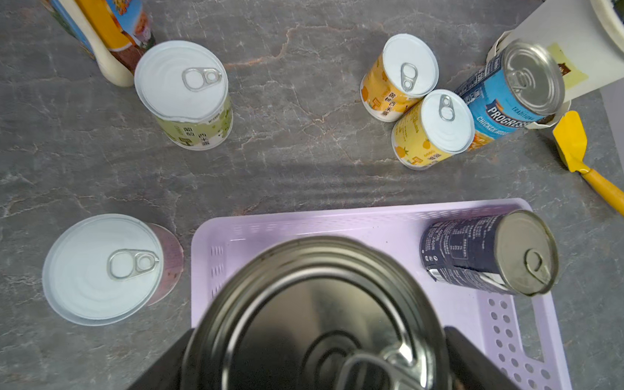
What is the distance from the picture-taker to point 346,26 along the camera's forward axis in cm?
35.7

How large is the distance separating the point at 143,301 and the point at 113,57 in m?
0.20

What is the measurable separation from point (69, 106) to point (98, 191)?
88mm

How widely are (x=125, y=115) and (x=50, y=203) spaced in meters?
0.10

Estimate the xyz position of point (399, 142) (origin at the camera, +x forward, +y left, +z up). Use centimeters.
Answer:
(32.4, -11.4, 6.4)

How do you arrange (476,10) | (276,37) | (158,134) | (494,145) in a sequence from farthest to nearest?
(476,10)
(494,145)
(276,37)
(158,134)

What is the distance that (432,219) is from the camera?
32.2 centimetres

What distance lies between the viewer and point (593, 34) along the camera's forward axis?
287 mm

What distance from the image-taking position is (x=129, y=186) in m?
0.26

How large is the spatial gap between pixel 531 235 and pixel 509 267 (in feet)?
0.13

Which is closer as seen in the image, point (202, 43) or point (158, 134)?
point (158, 134)

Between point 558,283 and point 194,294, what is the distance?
495 mm

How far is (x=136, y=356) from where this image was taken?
230 millimetres

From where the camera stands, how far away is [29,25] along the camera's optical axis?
0.26 metres

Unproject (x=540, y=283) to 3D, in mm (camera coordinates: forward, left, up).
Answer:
(219, -206, -75)

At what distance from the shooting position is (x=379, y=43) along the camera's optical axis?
1.203 feet

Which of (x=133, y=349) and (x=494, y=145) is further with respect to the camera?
(x=494, y=145)

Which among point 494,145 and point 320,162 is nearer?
point 320,162

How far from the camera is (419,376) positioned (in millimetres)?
69

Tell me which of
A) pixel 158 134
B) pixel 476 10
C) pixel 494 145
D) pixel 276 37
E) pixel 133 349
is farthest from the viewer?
pixel 476 10

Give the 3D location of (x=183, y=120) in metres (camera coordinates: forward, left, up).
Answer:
(0.220, 0.111, 0.061)

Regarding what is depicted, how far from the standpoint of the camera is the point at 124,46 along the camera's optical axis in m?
0.23

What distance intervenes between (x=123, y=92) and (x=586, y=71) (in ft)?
1.84
